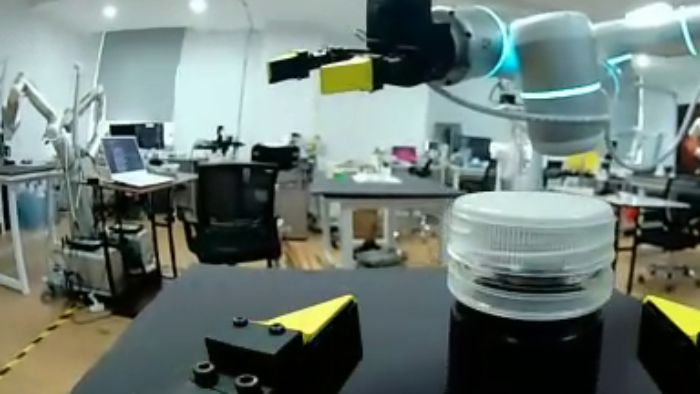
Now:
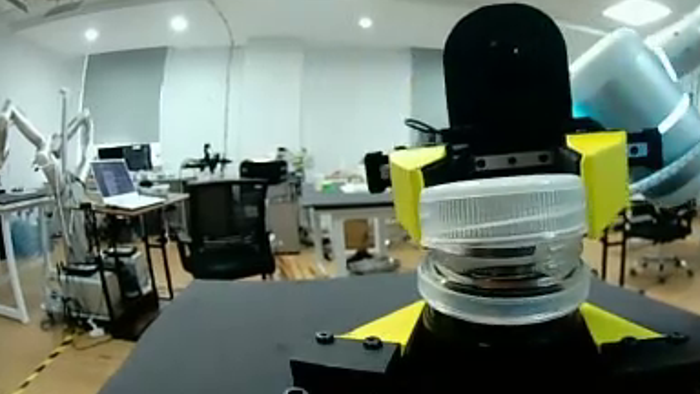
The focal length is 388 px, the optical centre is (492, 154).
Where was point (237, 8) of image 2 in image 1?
out of view
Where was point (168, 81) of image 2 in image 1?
[185, 61]
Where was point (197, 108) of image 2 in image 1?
[213, 89]
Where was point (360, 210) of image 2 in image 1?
[370, 200]
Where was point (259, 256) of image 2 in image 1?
[266, 240]
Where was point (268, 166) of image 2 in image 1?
[280, 151]
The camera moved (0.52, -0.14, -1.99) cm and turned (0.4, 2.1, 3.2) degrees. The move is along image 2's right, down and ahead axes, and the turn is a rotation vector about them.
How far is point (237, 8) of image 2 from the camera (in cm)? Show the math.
Match in image 1: out of view, so can't triangulate
Depth ≈ 219.9 cm
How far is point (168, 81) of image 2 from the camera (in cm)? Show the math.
Match in image 1: (185, 61)
Lens distortion: too large to triangulate
Depth ≈ 233.6 cm
